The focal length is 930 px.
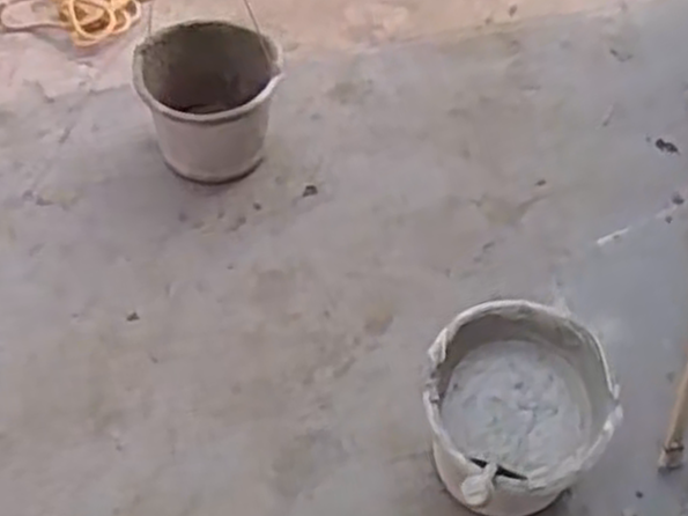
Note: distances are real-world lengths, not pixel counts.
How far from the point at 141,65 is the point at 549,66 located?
0.90 metres

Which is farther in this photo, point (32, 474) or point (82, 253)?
point (82, 253)

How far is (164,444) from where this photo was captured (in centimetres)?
136.9

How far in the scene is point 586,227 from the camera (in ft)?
5.59

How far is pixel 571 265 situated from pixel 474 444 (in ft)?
1.74

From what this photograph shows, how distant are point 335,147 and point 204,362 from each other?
0.56m

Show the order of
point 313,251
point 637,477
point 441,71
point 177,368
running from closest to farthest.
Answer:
point 637,477, point 177,368, point 313,251, point 441,71

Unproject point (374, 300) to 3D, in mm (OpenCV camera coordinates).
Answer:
(53, 74, 1628)

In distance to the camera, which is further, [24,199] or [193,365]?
[24,199]

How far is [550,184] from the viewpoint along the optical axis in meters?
1.78

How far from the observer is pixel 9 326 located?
151.7 cm

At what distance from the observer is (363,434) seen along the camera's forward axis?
1.38 meters

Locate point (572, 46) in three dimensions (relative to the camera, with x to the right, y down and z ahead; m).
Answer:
(0.520, -0.479, 2.090)

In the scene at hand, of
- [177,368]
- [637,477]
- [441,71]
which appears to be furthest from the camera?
[441,71]

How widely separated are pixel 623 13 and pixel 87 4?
3.984ft

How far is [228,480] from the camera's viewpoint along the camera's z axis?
52.40 inches

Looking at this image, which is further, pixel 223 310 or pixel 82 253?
pixel 82 253

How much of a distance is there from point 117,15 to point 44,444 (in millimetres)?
1075

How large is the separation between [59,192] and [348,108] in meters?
0.60

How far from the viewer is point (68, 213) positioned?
5.550ft

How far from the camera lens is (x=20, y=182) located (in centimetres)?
178.9

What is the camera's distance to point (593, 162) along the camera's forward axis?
1.84 meters

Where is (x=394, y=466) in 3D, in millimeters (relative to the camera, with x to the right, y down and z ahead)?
(75, 306, 1350)
